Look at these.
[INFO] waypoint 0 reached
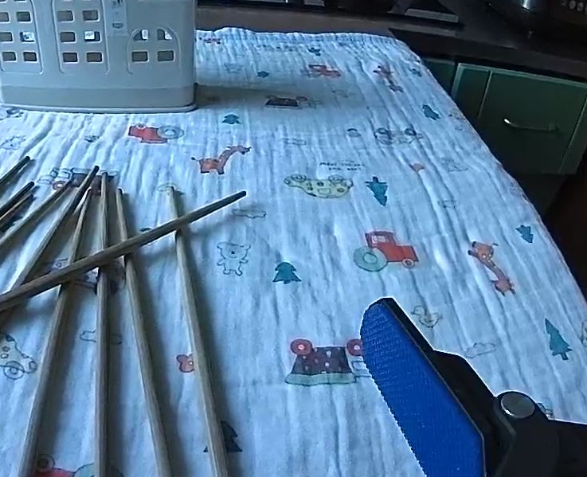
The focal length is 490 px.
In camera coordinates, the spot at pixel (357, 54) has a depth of 575 mm.
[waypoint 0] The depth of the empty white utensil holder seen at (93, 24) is 347 mm.
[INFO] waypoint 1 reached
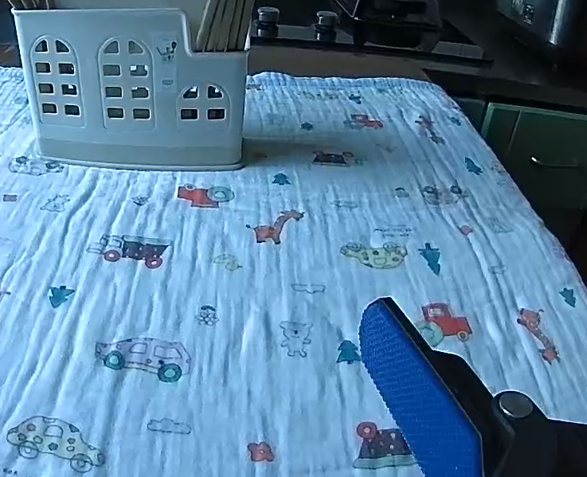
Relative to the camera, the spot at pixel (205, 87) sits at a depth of 370 mm.
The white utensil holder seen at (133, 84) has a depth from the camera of 357 mm.
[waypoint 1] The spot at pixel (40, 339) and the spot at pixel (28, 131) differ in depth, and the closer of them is the spot at pixel (40, 339).
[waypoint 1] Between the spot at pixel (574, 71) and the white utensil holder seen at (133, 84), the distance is 939 mm.
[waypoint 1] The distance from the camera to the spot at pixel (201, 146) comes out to 404 mm.
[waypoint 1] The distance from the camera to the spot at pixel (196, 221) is 356 mm.
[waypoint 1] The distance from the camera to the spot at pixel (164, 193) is 382 mm.
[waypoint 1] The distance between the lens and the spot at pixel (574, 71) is 886 mm.
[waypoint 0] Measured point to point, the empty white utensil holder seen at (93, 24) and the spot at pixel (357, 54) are 337 mm apart.
